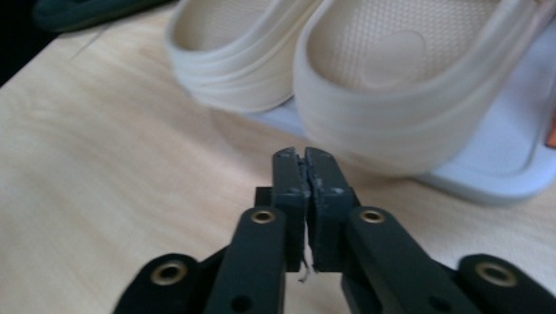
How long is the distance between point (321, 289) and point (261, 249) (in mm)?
89

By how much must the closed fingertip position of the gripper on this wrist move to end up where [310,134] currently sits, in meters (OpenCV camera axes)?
(0.006, -0.017, 0.021)

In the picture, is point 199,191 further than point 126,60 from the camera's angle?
No

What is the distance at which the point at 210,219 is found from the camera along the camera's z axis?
0.17 metres

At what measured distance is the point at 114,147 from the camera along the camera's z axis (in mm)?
226

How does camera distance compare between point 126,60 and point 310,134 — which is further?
point 126,60

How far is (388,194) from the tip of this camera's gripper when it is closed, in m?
0.06

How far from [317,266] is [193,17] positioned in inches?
6.48

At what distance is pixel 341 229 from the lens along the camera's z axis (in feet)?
0.26

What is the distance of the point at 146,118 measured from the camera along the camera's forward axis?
0.23 meters

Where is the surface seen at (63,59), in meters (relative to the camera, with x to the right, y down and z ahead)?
(-0.246, -0.112, 0.326)

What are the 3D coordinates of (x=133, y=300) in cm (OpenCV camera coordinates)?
(-2.5, 2.5, 4.9)

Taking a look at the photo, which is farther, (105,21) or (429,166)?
(105,21)

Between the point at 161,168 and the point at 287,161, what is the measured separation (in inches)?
5.27

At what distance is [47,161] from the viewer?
242mm

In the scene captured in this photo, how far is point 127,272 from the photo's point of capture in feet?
0.55

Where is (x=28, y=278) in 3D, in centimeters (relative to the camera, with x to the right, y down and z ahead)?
(-16.5, 8.1, 18.8)

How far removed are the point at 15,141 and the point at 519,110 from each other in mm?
392

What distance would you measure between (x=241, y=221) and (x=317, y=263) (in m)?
0.03

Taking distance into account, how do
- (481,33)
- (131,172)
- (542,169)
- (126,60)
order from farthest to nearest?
(126,60) > (131,172) > (542,169) > (481,33)

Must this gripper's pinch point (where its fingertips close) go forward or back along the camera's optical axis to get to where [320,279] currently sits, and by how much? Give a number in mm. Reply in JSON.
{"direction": "forward", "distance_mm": 24}

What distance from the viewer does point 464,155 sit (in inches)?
5.25

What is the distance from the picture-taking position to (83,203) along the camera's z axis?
20.6 centimetres

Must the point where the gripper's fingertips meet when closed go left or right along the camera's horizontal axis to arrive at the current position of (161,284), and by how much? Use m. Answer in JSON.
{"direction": "left", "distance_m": 0.030}

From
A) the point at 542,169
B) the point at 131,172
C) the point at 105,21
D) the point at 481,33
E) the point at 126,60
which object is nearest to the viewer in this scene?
the point at 481,33

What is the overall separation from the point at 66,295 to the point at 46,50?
32.1 cm

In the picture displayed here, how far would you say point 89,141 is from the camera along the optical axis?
0.24 m
